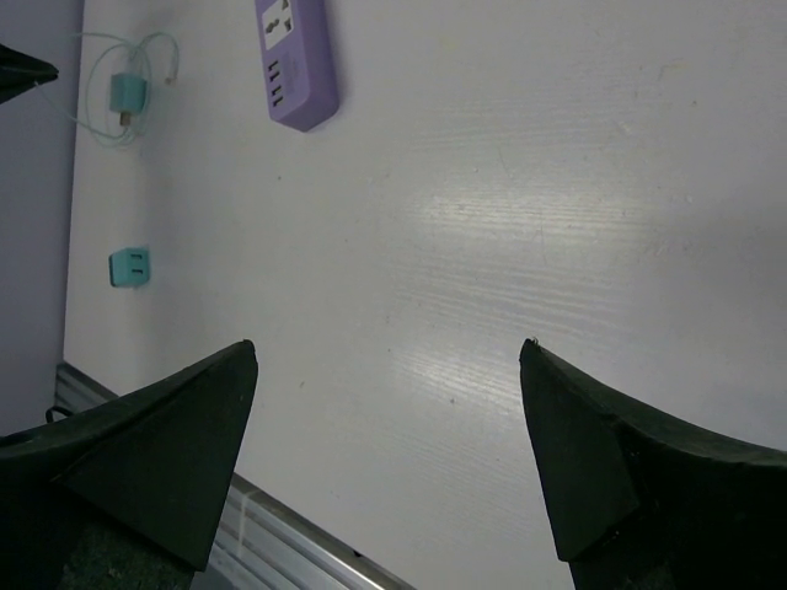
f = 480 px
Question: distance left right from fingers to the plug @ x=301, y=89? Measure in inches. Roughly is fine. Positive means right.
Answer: -3

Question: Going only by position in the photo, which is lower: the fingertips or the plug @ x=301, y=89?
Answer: The fingertips.

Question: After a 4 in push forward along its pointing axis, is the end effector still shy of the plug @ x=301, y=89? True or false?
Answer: True.

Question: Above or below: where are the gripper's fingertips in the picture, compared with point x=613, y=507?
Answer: Above.

